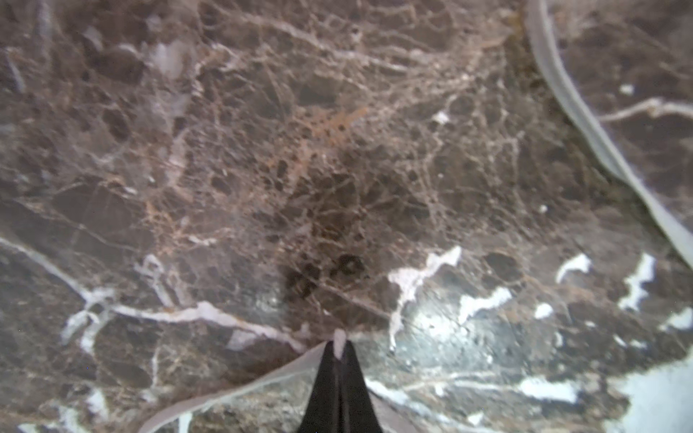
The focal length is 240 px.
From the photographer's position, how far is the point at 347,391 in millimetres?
68

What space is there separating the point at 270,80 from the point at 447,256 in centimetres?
8.3

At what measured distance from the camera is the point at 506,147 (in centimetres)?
8.0

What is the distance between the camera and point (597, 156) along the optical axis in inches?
3.15

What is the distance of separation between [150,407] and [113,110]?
11.6 centimetres

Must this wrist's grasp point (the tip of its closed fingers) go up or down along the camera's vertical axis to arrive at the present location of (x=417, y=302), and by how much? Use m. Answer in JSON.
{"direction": "up", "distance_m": 0.020}

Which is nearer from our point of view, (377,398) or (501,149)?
(501,149)

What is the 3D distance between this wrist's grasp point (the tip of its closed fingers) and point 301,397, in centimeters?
2.7

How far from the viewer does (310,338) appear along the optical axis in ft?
0.319

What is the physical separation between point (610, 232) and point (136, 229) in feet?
0.561

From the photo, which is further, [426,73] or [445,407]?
[445,407]

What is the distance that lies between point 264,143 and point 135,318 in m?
0.085

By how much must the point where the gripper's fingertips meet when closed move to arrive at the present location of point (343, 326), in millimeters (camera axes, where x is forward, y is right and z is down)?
(2, 3, -10)

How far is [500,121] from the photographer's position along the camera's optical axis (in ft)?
0.259

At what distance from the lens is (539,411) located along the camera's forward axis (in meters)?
0.101

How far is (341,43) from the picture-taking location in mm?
76

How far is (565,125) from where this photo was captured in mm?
78

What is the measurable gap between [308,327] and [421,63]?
3.79 inches

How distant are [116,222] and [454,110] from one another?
0.125 metres

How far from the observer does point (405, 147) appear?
8.1 centimetres

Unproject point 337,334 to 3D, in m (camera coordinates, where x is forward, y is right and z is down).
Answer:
(0.097, 0.000, 0.044)

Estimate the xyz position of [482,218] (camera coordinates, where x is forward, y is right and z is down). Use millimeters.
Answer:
(85, 51, 1)

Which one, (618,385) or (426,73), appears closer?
(426,73)

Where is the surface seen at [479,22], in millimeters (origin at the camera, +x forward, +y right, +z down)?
(73, 43, -55)

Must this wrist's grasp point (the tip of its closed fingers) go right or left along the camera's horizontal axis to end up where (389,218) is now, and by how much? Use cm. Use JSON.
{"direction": "right", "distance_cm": 2.0}
